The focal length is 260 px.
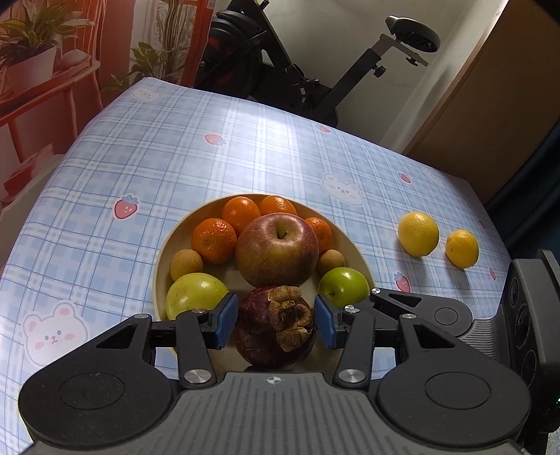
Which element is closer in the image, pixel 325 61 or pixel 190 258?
pixel 190 258

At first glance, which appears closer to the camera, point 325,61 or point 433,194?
point 433,194

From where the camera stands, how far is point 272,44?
84.6 cm

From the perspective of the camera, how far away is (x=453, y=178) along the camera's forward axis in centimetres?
58.1

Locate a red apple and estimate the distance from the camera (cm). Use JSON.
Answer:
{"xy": [276, 250], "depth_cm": 18.0}

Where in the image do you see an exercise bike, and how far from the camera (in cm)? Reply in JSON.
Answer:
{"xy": [352, 77], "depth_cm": 83.0}

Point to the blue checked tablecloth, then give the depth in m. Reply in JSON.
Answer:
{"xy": [139, 157], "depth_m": 0.270}

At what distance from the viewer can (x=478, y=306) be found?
1.040 feet

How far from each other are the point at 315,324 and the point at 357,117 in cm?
132.4

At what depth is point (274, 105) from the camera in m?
1.063

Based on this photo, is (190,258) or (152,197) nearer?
(190,258)

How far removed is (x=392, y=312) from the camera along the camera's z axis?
0.575 ft

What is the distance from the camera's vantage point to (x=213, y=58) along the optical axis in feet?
3.084

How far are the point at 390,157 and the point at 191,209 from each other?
420mm

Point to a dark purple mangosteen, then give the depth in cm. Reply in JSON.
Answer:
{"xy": [274, 329], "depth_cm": 13.7}

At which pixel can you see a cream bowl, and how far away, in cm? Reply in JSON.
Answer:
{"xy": [160, 273], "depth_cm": 18.0}

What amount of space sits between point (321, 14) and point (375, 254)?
1.221 metres

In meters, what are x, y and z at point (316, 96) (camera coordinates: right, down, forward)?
(0.167, -0.567, 0.937)

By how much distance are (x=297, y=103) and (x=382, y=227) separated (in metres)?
0.806

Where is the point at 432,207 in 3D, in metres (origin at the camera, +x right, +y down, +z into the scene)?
(0.297, -0.057, 0.429)

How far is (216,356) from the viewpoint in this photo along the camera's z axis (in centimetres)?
16.8

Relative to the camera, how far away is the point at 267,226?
0.633 feet
